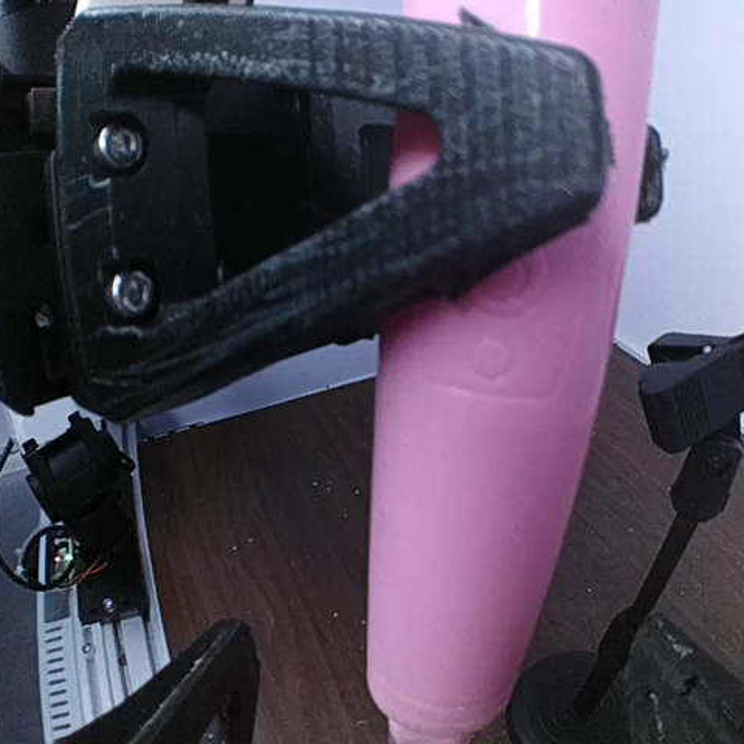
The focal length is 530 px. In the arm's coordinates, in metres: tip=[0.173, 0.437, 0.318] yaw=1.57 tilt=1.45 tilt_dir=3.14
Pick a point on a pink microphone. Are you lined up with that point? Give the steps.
Pink microphone: pixel (492, 375)
Spot straight below the gripper: (441, 650)
Error right in the picture ≈ 0.004 m
Error up in the picture ≈ 0.001 m
Picture right, in the arm's axes = (cos(yaw), sin(yaw)) = (cos(1.57), sin(1.57)) = (0.001, 1.000)
Picture up, in the arm's axes = (-sin(yaw), cos(yaw)) = (-1.000, 0.001)
Move = error right * picture right + error up * picture up = 0.004 * (0.001, 1.000) + 0.001 * (-1.000, 0.001) = (-0.001, 0.004) m
Goal = tip + move = (0.173, 0.437) + (-0.001, 0.004) = (0.172, 0.441) m
Distance to move = sqrt((-0.001)^2 + 0.004^2) = 0.004 m
Lined up (within 0.02 m)? 0.004 < 0.02, so yes
